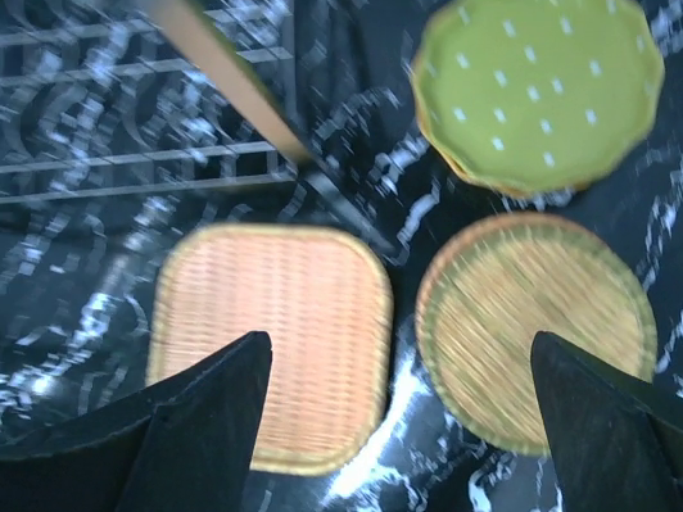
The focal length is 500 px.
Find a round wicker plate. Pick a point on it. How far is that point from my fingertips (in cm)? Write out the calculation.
Where the fingertips would meet: pixel (399, 344), depth ≈ 14.9 cm
Round wicker plate: pixel (516, 276), depth ≈ 41.1 cm
Ahead = object depth − fingertip depth = 41.1 − 14.9 = 26.2 cm
Right of the fingertips ≈ 9.3 cm
Down from the fingertips ≈ -2.1 cm
Distance = √(ahead² + right² + down²) = √(26.2² + 9.3² + (-2.1)²) = 27.9 cm
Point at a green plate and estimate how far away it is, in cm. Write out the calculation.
Location: (538, 67)
Edge pixels: (416, 100), (662, 59)
Size in the image = √((662 − 416)² + (100 − 59)²) = 249 px
Real size ≈ 19.6 cm
Depth = focal length × real size / size in the image = 500 × 19.6 / 249 = 39.4 cm
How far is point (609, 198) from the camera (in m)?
0.43
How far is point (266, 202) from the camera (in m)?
0.47
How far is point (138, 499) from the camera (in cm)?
7.5
